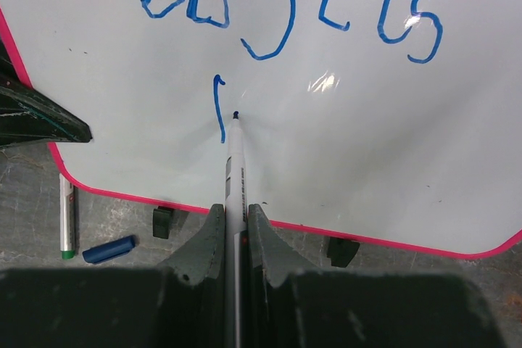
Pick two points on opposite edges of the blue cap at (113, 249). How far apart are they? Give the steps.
Actual size ≈ 4.3 cm
Opposite edges: (84, 259), (134, 242)
Size in the image = √((134 - 84)² + (259 - 242)²) = 53 px
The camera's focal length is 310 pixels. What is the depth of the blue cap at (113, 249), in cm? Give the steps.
Distance = focal length · actual size / size in the image = 310 · 4.3 / 53 = 25.2 cm
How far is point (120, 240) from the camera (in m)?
0.268
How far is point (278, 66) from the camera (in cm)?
16.0
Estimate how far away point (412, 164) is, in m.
0.191
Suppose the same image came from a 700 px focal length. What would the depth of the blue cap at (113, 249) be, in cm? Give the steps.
Distance = focal length · actual size / size in the image = 700 · 4.3 / 53 = 56.8 cm
